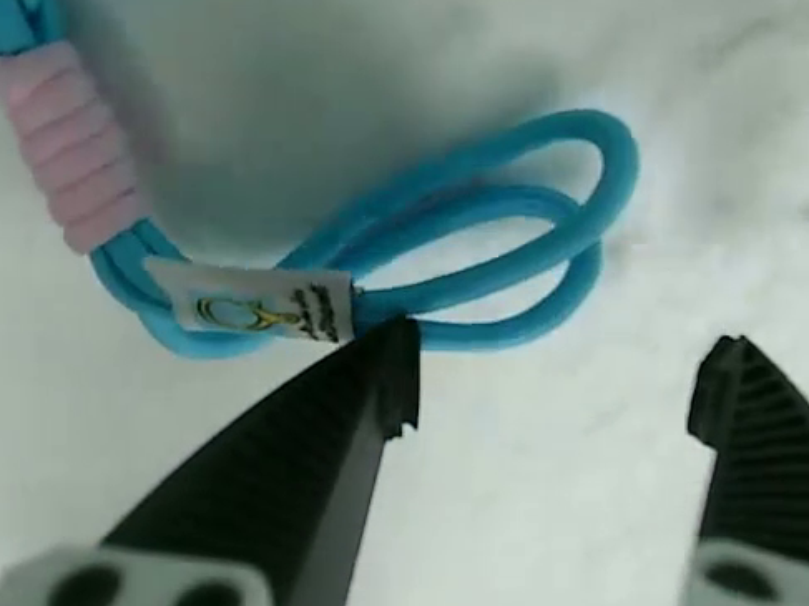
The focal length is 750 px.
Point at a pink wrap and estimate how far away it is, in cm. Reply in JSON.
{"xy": [65, 151], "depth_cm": 12.9}
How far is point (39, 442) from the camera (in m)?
0.160
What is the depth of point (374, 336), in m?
0.123
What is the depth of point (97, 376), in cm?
15.3
